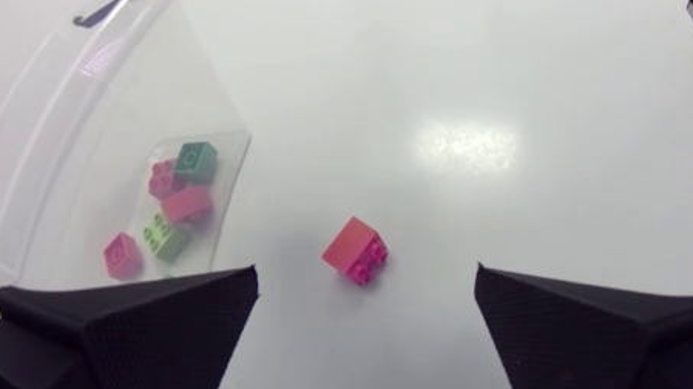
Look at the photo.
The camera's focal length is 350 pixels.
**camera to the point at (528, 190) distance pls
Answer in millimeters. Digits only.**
216

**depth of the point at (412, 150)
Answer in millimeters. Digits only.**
256

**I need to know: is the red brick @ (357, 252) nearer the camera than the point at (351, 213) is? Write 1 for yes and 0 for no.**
1

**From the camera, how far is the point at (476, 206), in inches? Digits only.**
8.8

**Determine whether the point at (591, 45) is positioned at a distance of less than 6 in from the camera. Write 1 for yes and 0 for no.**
0

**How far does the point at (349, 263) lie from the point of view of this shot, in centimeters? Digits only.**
19.8

